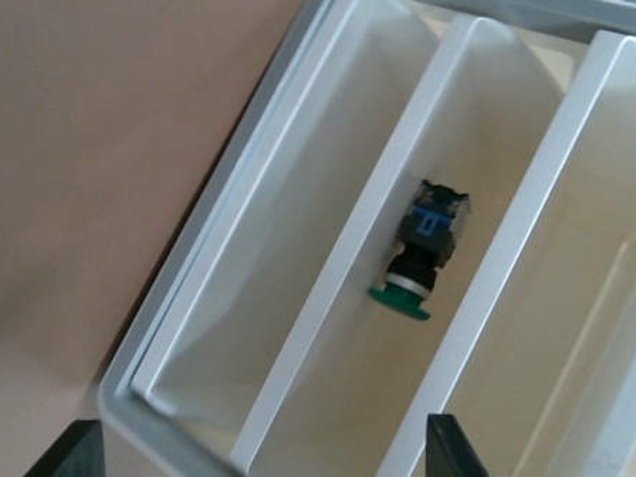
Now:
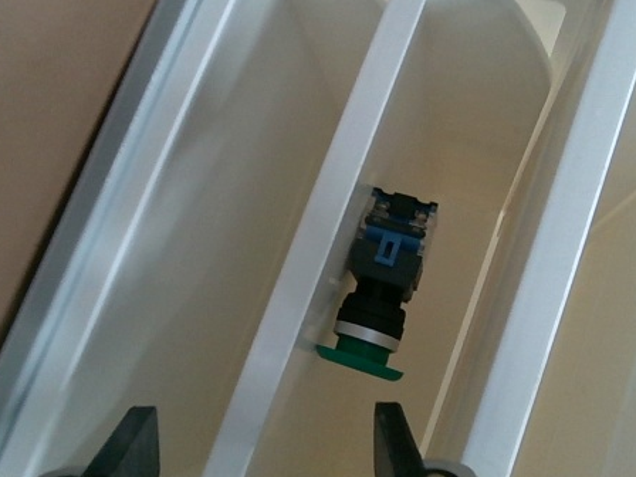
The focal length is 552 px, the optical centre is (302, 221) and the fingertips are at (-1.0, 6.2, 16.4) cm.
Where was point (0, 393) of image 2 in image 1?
[164, 286]
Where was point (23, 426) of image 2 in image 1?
[175, 308]
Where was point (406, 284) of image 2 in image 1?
[439, 251]
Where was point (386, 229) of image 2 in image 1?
[428, 210]
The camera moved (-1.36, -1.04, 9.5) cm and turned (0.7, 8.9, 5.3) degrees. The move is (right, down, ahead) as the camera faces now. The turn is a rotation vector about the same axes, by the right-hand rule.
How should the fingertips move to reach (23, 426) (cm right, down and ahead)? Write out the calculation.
Same point in image 1: (175, 308)
Lens distortion: small
With the camera's turn undone = (175, 308) rotated by (-0.7, -8.9, -5.3) degrees = (90, 335)
Parallax in y = 335 - 426 = -91 px
Pixels from centre = 335 - 221 = 114 px
Depth = (focal length × move down - pixels from centre × move ahead) / parallax = (552 × (-1.04) - 114 × 9.5) / (-91) = (-574.08 - 1083) / (-91) = -1657.08 / (-91) = 18.2 cm
Right of the camera ≈ -9.4 cm
Down from the camera ≈ 6.8 cm
From the fingertips = (right, down, depth) - fingertips = (-9.4, 6.8, 18.2) - (-1.0, 6.2, 16.4) = (-8.4, 0.6, 1.8) cm
Between the fingers? no
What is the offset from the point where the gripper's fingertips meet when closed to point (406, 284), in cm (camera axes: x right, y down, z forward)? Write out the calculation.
Same point in image 1: (439, 251)
Lens distortion: small
With the camera's turn undone = (439, 251) rotated by (-0.7, -8.9, -5.3) degrees = (353, 248)
Parallax in x = 353 - 406 = -53 px
Pixels from centre = 353 - 302 = 51 px
Depth = (focal length × move right - pixels from centre × move ahead) / parallax = (552 × (-1.36) - 51 × 9.5) / (-53) = (-750.72 - 484.5) / (-53) = -1235.22 / (-53) = 23.3 cm
Right of the camera = (x - centre x) × depth / focal length = (406 - 302) × 23.3 / 552 = 4.4 cm
Down from the camera = (y - centre y) × depth / focal length = (284 - 221) × 23.3 / 552 = 2.7 cm
From the fingertips = (right, down, depth) - fingertips = (4.4, 2.7, 23.3) - (-1.0, 6.2, 16.4) = (5.4, -3.5, 6.9) cm
Between the fingers? no
